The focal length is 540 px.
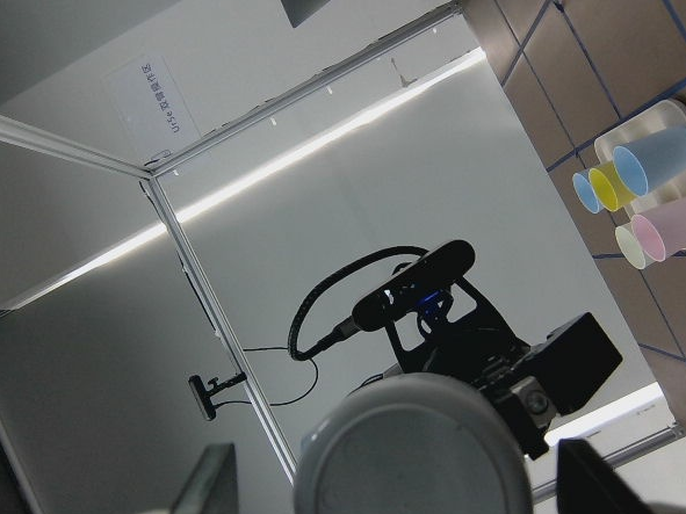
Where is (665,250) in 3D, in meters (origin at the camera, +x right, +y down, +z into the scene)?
(0.455, -0.010, 0.744)

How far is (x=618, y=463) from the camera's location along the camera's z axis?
1.318 meters

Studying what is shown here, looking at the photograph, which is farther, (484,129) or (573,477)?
(484,129)

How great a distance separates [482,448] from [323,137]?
2.363 meters

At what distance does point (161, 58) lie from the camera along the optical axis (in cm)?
259.8

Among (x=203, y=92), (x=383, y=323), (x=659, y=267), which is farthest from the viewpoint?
(x=203, y=92)

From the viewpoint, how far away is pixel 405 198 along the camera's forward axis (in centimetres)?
241.6

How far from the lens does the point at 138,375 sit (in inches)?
100.25

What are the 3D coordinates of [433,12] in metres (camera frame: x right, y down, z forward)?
(0.229, -0.619, 1.348)

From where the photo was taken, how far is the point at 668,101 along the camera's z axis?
2.286 feet

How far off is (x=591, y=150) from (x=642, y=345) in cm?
55.8

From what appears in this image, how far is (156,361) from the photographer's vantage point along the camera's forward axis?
2.534 meters

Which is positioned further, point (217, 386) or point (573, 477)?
point (217, 386)

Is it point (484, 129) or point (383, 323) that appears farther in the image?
point (484, 129)

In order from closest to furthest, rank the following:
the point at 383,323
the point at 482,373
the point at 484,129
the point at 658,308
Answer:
the point at 482,373
the point at 383,323
the point at 658,308
the point at 484,129

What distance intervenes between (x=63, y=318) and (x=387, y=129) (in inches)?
69.54

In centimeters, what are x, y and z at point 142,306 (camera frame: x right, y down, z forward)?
(-93.8, 23.3, 253.4)

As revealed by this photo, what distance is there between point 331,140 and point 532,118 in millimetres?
1315

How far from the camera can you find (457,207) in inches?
93.95

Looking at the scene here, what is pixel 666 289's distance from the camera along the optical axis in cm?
100.5

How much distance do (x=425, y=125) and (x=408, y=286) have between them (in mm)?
2166

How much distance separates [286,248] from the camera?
2490 millimetres

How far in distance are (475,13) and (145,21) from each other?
1926 millimetres
